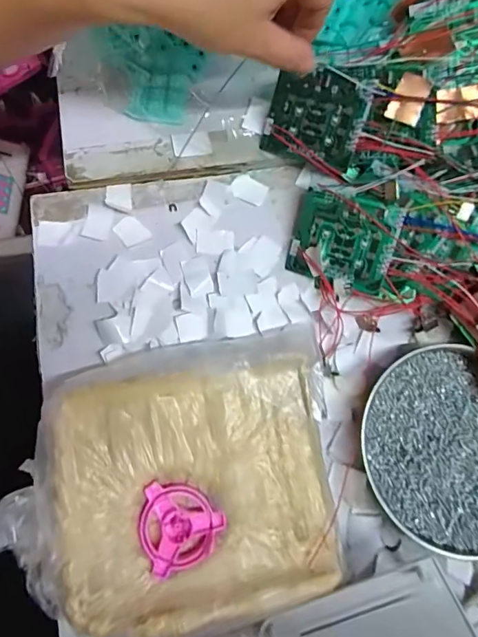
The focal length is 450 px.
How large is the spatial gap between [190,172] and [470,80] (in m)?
0.204

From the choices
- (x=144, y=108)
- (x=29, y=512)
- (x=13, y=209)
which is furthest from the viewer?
(x=13, y=209)

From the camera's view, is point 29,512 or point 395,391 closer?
point 29,512

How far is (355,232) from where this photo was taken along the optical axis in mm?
341

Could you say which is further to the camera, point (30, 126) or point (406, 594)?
point (30, 126)

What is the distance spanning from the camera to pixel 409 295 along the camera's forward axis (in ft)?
1.146

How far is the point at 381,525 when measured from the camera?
0.344 metres

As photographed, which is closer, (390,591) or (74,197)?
(390,591)

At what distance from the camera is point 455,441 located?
0.348 metres

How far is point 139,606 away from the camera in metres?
0.295

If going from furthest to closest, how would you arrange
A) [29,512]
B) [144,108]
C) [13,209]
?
[13,209], [144,108], [29,512]

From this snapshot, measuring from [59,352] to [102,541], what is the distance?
5.08 inches

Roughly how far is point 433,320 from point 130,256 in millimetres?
237

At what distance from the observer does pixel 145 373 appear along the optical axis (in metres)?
0.311

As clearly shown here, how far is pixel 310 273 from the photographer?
14.07 inches

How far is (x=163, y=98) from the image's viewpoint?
13.37 inches

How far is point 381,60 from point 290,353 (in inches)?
8.43

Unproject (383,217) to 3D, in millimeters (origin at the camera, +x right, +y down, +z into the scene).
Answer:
(106, -76, 333)

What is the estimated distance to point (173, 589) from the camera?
0.988 feet

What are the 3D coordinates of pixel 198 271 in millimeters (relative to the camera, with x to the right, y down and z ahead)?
(-32, -38, 347)

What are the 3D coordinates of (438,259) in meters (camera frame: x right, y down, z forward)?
(0.141, -0.044, 0.329)

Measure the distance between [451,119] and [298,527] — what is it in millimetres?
292

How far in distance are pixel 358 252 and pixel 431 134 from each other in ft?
0.312
